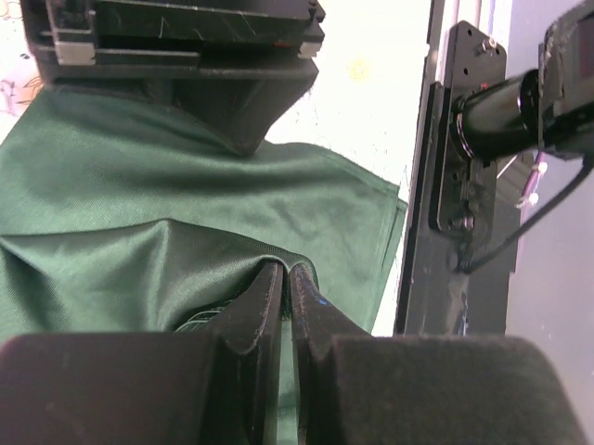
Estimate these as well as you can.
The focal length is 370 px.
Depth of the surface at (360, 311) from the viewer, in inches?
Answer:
The depth is 10.2 inches.
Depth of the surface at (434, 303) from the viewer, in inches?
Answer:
The depth is 11.6 inches.
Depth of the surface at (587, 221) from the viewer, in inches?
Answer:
The depth is 16.3 inches.
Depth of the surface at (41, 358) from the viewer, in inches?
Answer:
The depth is 1.3 inches.
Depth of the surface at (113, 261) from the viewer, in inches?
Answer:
The depth is 7.3 inches.
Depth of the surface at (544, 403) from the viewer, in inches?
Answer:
The depth is 1.2 inches.
